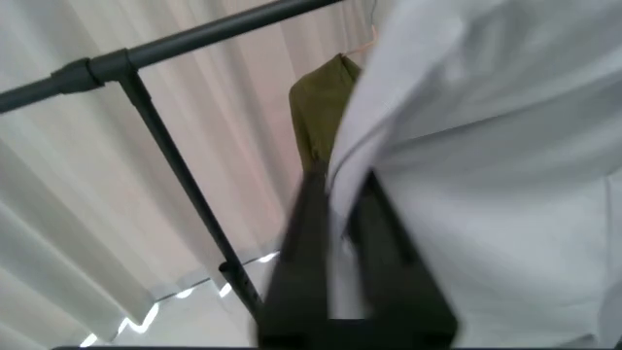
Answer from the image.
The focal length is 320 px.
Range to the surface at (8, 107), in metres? Approximately 0.370 metres
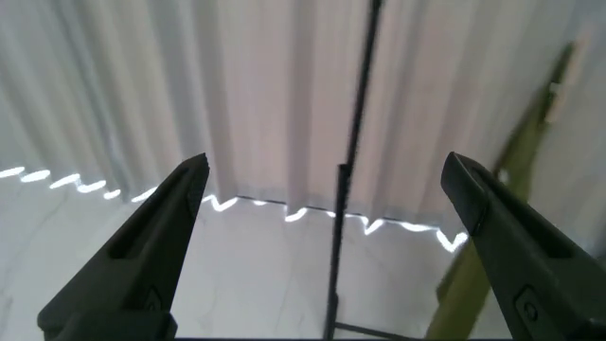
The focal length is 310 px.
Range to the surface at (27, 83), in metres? Approximately 1.525 metres
